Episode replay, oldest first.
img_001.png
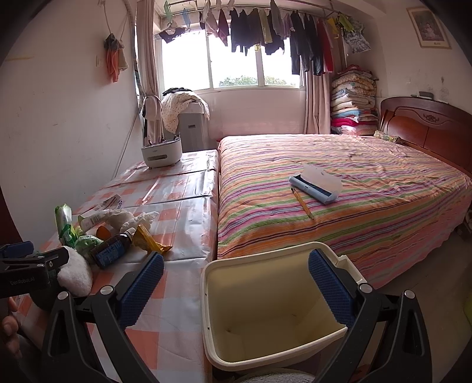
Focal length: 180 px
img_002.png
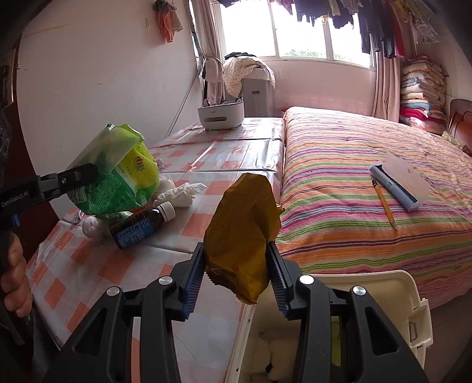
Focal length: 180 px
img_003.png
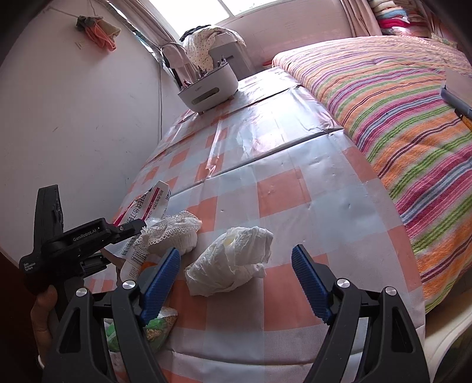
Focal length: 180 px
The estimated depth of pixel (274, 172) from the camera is 21.9 centimetres.
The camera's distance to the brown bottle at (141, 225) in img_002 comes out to 24.9 centimetres.
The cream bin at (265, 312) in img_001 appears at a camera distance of 32.9 centimetres.
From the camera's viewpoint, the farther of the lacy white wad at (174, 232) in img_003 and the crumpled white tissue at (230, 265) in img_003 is the lacy white wad.
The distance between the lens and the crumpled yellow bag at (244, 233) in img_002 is 10.4 centimetres.
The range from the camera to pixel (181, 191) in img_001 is 56.4 centimetres.
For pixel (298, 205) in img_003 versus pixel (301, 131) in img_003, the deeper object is pixel (301, 131) in img_003.
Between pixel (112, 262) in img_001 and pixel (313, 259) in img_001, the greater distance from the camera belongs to pixel (112, 262) in img_001.
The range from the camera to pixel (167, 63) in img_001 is 207.3 centimetres.
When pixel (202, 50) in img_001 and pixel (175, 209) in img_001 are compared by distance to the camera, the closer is pixel (175, 209) in img_001.
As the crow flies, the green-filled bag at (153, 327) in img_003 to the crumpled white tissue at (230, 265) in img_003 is 10.1 centimetres.
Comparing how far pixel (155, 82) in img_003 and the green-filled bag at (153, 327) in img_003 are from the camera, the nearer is the green-filled bag at (153, 327) in img_003.
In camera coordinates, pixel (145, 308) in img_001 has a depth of 20.1 centimetres.
